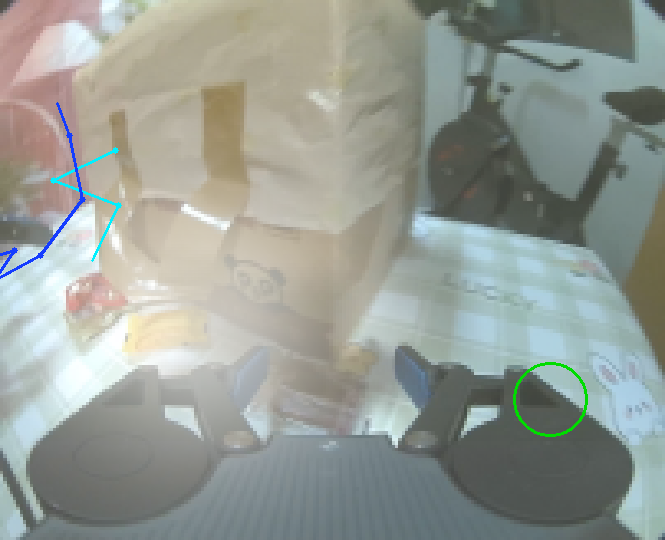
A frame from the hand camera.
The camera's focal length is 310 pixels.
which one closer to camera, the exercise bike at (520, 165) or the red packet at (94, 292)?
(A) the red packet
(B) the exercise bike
A
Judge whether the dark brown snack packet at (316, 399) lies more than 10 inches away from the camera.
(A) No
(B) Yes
A
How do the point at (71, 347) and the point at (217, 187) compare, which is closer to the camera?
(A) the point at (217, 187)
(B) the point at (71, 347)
A
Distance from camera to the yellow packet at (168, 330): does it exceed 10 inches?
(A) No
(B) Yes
A
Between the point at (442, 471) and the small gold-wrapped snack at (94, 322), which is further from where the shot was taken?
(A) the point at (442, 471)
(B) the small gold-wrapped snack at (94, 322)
B
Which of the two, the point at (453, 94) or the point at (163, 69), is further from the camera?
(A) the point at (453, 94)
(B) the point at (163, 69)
A
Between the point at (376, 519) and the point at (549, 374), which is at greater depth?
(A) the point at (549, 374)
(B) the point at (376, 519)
A
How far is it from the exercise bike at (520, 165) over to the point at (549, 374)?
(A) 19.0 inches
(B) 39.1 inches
B
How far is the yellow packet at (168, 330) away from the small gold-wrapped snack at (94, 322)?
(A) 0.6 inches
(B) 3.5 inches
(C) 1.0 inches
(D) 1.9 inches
B
